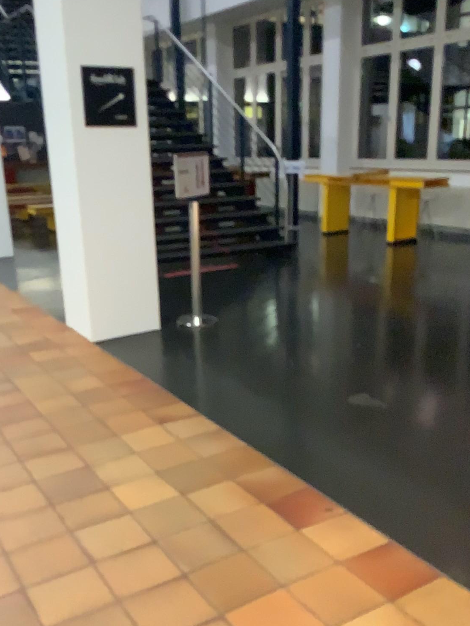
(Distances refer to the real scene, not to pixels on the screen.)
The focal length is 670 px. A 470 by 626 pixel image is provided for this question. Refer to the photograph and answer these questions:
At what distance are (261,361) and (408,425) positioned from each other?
1.32 metres

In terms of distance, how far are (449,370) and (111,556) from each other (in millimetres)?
2691

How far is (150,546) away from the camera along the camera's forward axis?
2.49 m

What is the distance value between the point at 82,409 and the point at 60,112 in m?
2.34

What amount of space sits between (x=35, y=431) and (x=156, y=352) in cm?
152

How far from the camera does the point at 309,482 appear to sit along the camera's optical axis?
2944 mm

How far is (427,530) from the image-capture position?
2.55 metres

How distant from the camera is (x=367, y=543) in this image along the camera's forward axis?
2483mm

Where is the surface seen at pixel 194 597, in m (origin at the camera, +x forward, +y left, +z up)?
(2.19, 0.14, -0.95)

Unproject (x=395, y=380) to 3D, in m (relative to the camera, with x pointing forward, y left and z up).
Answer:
(4.16, -1.00, -0.42)

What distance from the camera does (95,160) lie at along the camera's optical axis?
194 inches

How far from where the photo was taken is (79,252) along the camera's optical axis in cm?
498

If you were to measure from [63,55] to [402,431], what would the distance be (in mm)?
3477

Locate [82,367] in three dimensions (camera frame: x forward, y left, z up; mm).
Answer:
(4512, 1038, -376)

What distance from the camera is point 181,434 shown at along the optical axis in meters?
3.46

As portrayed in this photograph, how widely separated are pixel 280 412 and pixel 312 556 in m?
1.35

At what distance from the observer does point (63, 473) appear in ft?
10.1

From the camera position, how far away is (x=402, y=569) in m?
2.33
